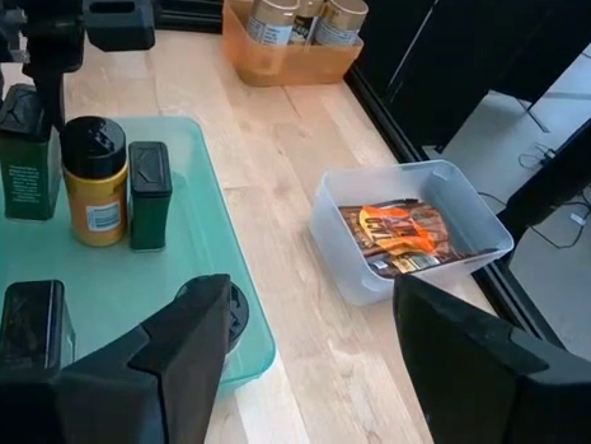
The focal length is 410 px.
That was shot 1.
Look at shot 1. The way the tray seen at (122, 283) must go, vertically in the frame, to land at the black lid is up.
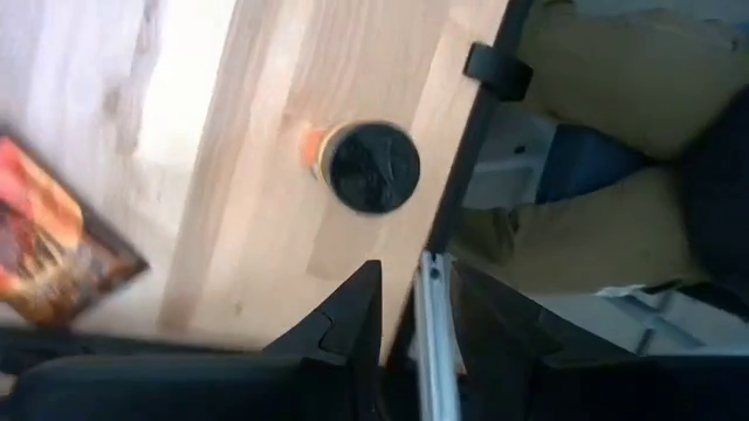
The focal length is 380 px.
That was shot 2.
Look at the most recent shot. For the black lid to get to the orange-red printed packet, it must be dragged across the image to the left.
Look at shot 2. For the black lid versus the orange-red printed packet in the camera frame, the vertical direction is up.
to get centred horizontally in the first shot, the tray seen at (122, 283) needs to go right.
